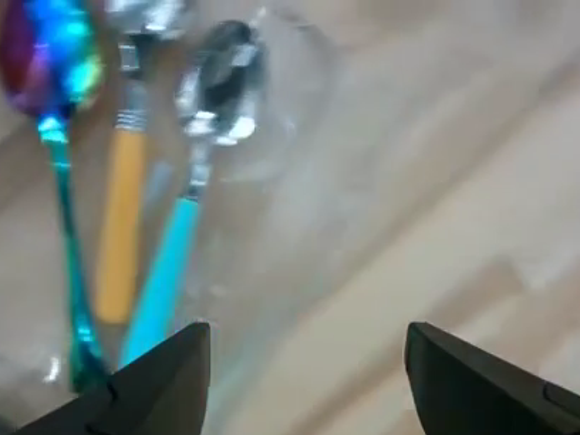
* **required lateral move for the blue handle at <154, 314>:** Left.
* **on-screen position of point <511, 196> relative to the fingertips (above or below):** Above.
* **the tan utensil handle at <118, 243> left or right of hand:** Left.
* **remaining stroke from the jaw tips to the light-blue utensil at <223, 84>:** 139mm.
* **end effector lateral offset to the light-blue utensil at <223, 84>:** Left: 33mm.
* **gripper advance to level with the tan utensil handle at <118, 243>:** 114mm.
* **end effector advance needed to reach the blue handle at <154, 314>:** 113mm.
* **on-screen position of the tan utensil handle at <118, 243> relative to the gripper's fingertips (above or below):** Above.
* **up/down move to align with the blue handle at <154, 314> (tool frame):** Down: 50mm.
